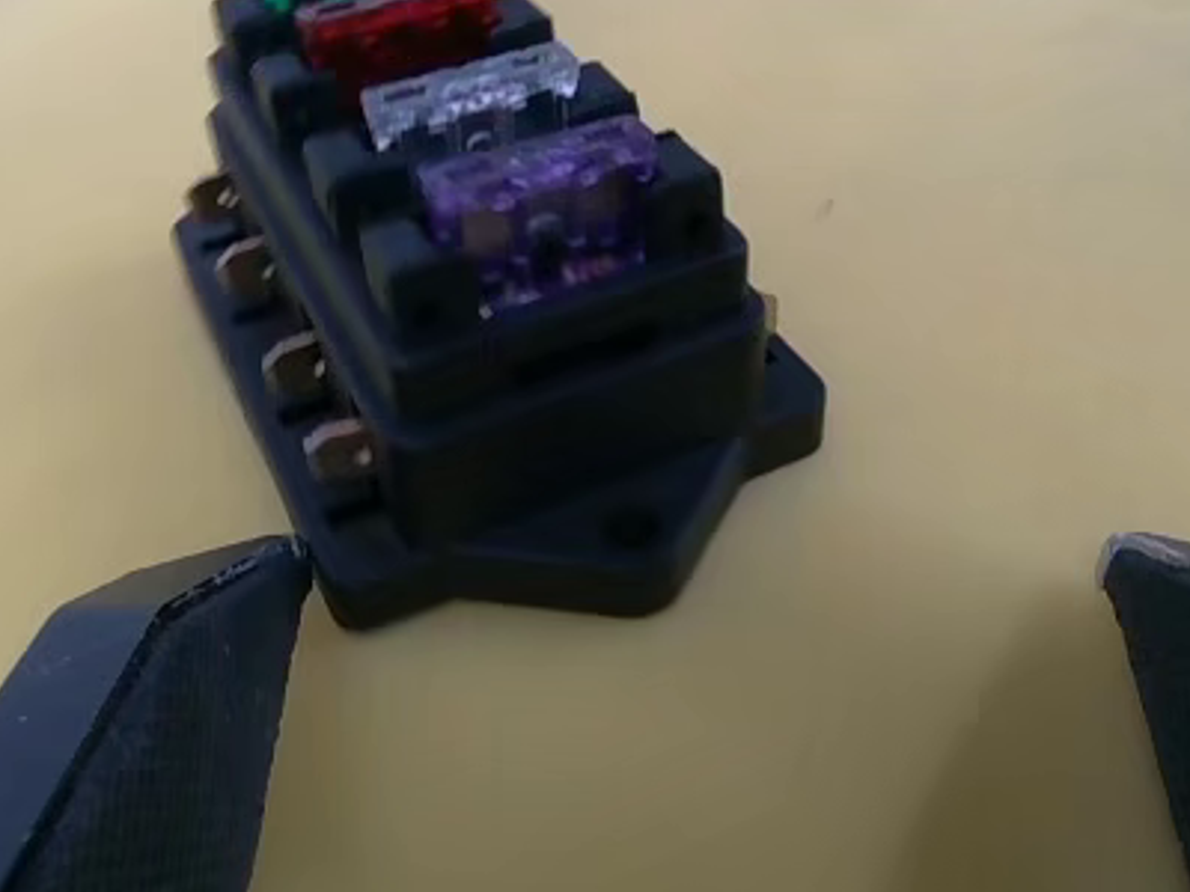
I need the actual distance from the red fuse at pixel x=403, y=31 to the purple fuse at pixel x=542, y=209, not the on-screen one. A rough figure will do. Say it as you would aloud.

three centimetres

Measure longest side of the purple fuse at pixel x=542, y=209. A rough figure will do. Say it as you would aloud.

two centimetres

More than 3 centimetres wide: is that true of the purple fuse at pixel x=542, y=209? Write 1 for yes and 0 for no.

0

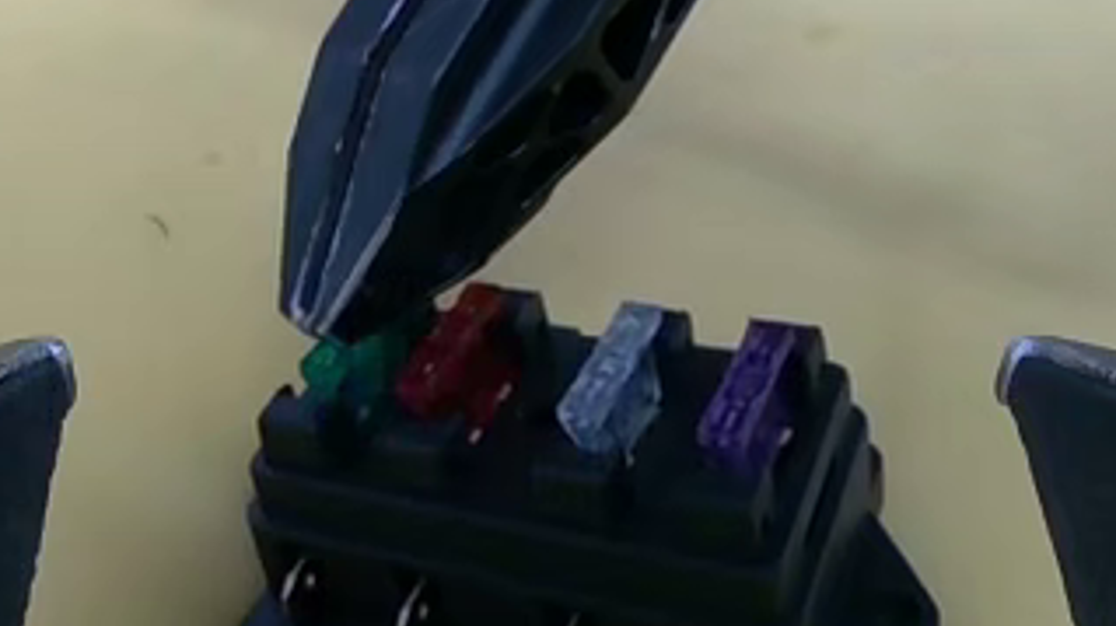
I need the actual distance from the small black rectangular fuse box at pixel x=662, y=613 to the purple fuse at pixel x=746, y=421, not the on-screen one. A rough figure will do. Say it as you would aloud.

two centimetres

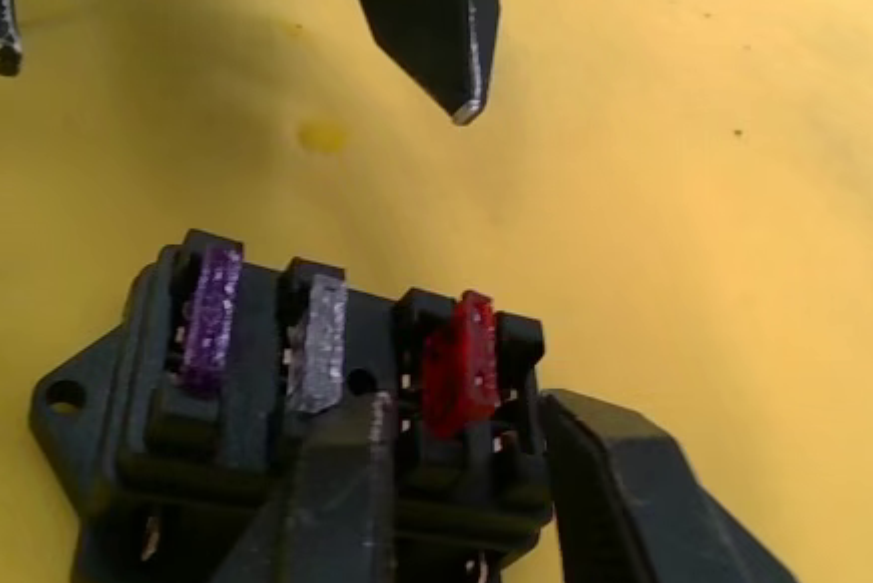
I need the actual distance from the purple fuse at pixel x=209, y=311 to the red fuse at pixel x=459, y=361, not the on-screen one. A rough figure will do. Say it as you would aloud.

four centimetres

